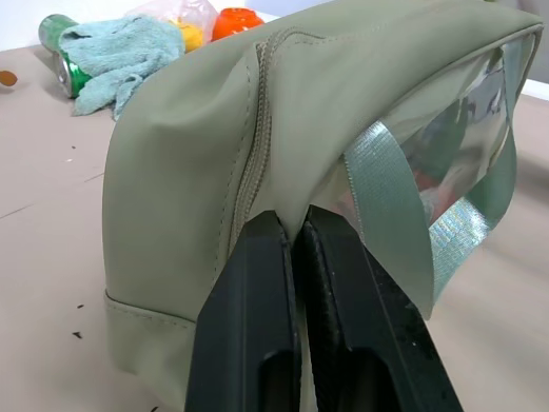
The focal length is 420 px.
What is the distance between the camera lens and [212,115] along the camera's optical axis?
11.2 cm

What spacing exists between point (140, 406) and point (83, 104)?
0.327 meters

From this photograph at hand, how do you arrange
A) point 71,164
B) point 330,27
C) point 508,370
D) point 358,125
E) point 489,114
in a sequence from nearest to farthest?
point 358,125 → point 330,27 → point 489,114 → point 508,370 → point 71,164

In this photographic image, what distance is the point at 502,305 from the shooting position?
0.258 metres

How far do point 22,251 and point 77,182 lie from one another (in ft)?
0.264

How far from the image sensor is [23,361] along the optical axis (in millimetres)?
195

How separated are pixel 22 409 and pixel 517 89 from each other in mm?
257

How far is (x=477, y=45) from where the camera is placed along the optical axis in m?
0.127

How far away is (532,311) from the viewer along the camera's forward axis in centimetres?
25.5

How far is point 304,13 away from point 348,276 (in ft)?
0.331

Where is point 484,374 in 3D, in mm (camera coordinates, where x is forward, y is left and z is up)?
(215, -106, -85)

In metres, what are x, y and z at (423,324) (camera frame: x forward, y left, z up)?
(0.066, -0.023, -0.018)

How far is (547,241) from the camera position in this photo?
0.315 m

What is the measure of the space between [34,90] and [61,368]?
1.235 feet

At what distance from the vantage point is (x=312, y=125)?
0.101 m

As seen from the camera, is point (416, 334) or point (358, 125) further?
point (358, 125)

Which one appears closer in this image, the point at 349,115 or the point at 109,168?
the point at 349,115

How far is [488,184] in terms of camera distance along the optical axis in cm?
20.3

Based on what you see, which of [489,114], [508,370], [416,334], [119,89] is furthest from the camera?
[119,89]

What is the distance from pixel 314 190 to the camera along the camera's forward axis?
94 mm

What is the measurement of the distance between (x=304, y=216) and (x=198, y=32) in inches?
20.70

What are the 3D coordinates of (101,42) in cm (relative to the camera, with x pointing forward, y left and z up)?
(43.9, 18.7, 17.7)

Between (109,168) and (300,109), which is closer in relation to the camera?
(300,109)
